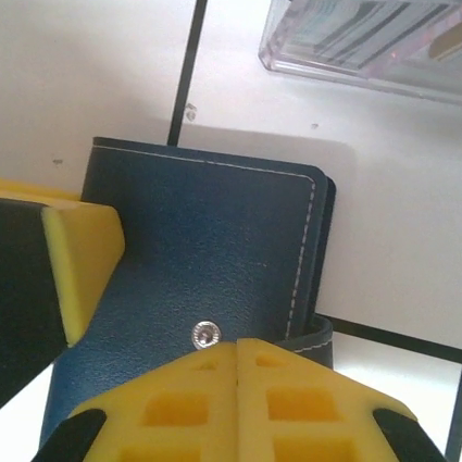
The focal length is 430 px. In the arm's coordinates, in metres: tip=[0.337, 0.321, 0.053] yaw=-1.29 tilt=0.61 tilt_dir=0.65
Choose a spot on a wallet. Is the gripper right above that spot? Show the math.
Wallet: pixel (226, 231)
Where the gripper would land: (260, 339)
Offset right in the image ~ -0.009 m
Offset up in the image ~ 0.031 m
Image right, in the arm's axes = (cos(yaw), sin(yaw)) = (cos(-1.29), sin(-1.29)) = (0.277, -0.961)
Image up, in the arm's axes = (-sin(yaw), cos(yaw)) = (0.961, 0.277)
Move = offset right * image right + offset up * image up = -0.009 * (0.277, -0.961) + 0.031 * (0.961, 0.277) = (0.027, 0.017) m
New position = tip + move = (0.337, 0.321) + (0.027, 0.017) = (0.364, 0.338) m
Length of the move = sqrt(0.027**2 + 0.017**2) = 0.032 m
Lined up (within 0.02 m)? 0.032 >= 0.02, so no
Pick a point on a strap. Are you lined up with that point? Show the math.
Strap: pixel (313, 345)
Where the gripper would land: (260, 339)
Offset right in the image ~ 0.015 m
Offset up in the image ~ 0.000 m
Image right, in the arm's axes = (cos(yaw), sin(yaw)) = (cos(-1.29), sin(-1.29)) = (0.277, -0.961)
Image up, in the arm's axes = (-sin(yaw), cos(yaw)) = (0.961, 0.277)
Move = offset right * image right + offset up * image up = 0.015 * (0.277, -0.961) + 0.000 * (0.961, 0.277) = (0.004, -0.014) m
New position = tip + move = (0.337, 0.321) + (0.004, -0.014) = (0.341, 0.307) m
Length of the move = sqrt(0.004**2 + (-0.014)**2) = 0.015 m
Lined up (within 0.02 m)? 0.015 < 0.02, so yes
